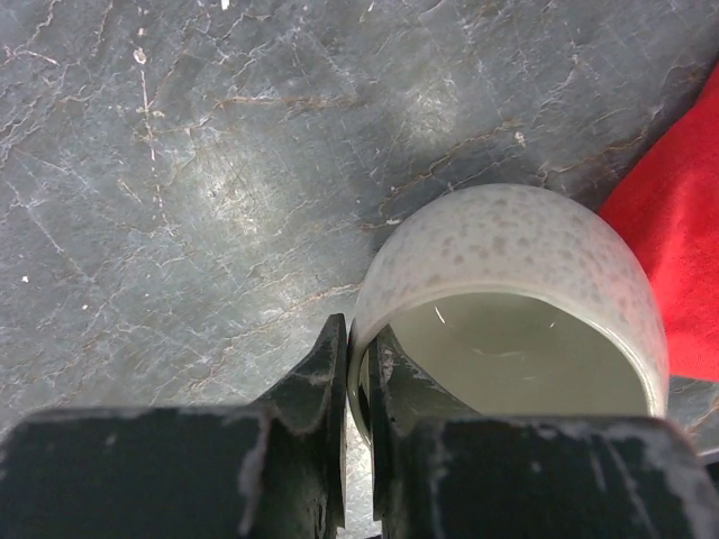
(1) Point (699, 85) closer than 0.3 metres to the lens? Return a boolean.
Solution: True
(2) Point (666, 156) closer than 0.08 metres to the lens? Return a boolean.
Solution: False
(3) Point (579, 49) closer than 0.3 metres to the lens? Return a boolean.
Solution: True
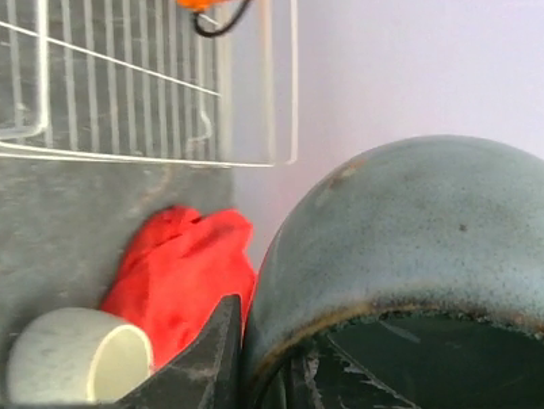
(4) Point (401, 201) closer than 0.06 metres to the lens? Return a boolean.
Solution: False
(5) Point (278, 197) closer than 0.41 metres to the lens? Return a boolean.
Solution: False
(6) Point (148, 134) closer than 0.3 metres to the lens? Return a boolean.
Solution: False
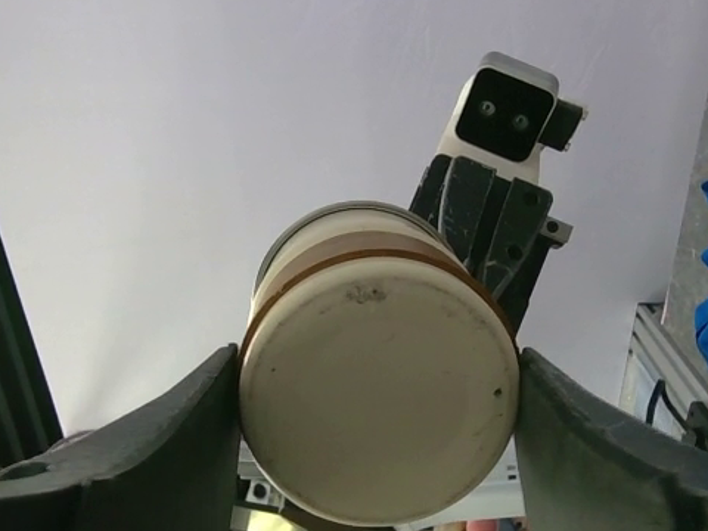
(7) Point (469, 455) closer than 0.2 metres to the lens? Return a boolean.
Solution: True
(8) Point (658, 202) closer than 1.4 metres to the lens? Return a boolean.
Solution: True
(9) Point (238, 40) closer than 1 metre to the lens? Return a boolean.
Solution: True
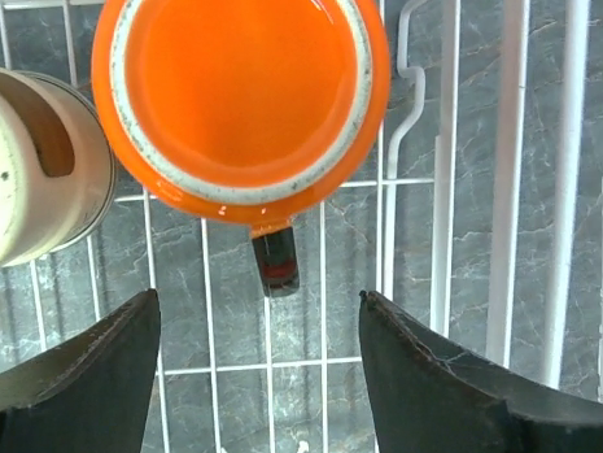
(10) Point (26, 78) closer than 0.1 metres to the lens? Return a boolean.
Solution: False
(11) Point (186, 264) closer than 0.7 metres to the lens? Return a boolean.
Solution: True
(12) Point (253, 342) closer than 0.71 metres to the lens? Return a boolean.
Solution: True
